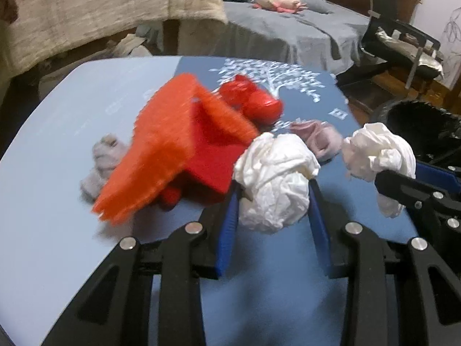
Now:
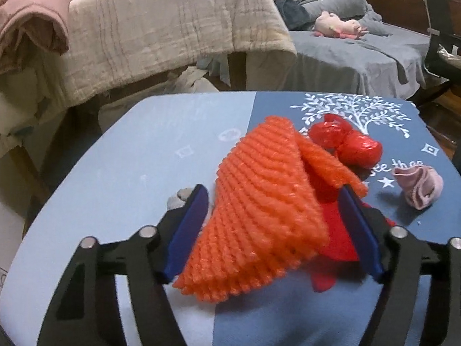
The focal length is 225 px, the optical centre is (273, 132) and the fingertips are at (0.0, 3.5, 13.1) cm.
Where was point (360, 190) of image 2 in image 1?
[249, 136]
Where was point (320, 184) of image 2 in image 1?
[214, 130]
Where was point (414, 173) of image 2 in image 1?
[308, 127]
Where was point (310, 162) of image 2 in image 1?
[206, 111]
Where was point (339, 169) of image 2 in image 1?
[227, 115]
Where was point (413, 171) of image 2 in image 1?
[306, 125]
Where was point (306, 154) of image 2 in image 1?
[204, 104]
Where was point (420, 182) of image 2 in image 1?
[312, 135]
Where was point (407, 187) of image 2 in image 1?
[301, 139]
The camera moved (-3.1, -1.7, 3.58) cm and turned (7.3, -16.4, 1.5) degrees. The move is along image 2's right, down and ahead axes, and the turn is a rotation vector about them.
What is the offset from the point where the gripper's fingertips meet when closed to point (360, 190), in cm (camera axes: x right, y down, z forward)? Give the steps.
Match in image 1: (249, 136)
Lens distortion: too large to triangulate
Depth by eye: about 17.8 cm
Right of the camera: about 7.4 cm
Down from the camera: about 4.9 cm
From the fingertips = (right, down, depth) - fingertips = (7.4, 4.9, 17.8) - (0.0, 3.5, 13.1) = (7.4, 1.4, 4.7) cm
Between the fingers? no
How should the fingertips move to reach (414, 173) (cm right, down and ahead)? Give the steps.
Match in image 1: (308, 127)
Lens distortion: too large to triangulate
Depth by eye: about 17.7 cm
Right of the camera: about 13.2 cm
Down from the camera: about 3.8 cm
From the fingertips = (right, down, depth) - fingertips = (13.2, 3.8, 17.7) - (0.0, 3.5, 13.1) = (13.2, 0.3, 4.6) cm
Between the fingers? no
